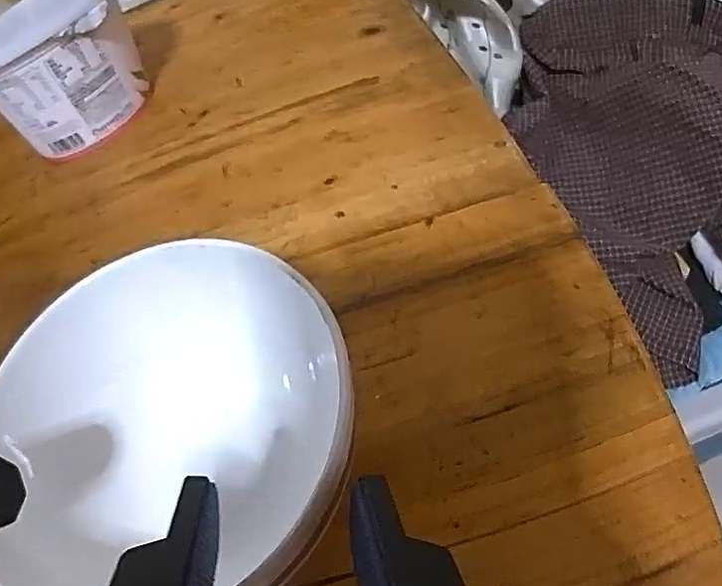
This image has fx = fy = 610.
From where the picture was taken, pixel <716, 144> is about 44.9 centimetres away.
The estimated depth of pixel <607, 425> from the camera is 17.1 centimetres.
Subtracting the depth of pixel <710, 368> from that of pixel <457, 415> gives -30.8 centimetres.
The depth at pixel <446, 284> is 21.8 centimetres.
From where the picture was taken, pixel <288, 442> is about 14.6 centimetres away.
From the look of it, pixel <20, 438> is 15.5 centimetres from the camera.
